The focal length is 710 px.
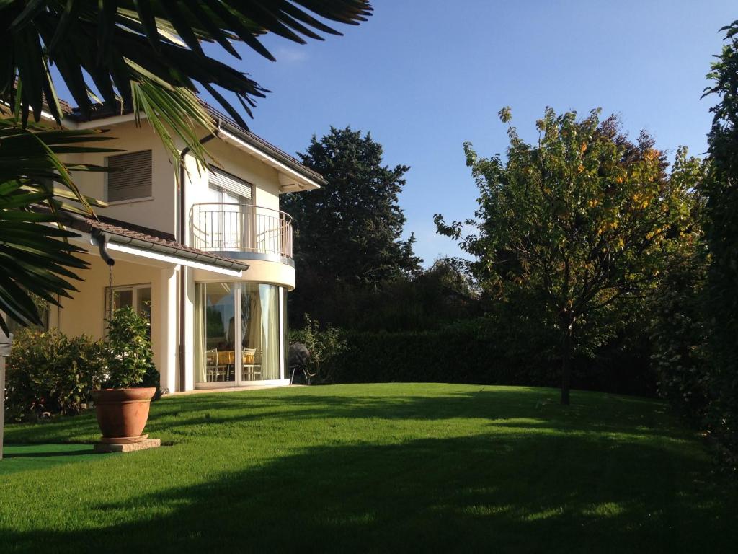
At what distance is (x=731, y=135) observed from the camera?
511 centimetres

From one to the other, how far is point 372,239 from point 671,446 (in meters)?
32.0

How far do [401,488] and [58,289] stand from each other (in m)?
3.33

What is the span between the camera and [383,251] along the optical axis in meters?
40.2

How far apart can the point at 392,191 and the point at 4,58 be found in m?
41.5

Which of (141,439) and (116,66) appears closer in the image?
(116,66)

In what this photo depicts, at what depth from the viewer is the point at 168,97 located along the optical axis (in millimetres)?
4008

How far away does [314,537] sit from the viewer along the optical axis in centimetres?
463

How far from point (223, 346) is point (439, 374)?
29.5ft

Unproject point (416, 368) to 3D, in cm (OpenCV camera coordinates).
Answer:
(164, 314, 2414)

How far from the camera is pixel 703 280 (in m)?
7.63

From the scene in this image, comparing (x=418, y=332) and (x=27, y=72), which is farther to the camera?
(x=418, y=332)

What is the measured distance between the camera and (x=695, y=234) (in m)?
13.4

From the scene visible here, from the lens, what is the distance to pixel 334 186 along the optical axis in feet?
142

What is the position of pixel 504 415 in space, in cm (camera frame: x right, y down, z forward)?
(217, 220, 1129)

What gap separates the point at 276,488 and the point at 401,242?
3592cm

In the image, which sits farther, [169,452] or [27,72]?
[169,452]

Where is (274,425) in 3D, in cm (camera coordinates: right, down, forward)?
(-128, 201, 955)

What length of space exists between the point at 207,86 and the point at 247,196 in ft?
54.3

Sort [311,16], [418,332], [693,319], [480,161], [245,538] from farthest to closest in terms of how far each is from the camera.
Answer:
[418,332], [480,161], [693,319], [245,538], [311,16]

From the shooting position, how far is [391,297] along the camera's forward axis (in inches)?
1303

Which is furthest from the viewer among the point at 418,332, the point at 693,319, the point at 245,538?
the point at 418,332

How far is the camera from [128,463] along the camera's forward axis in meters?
7.32
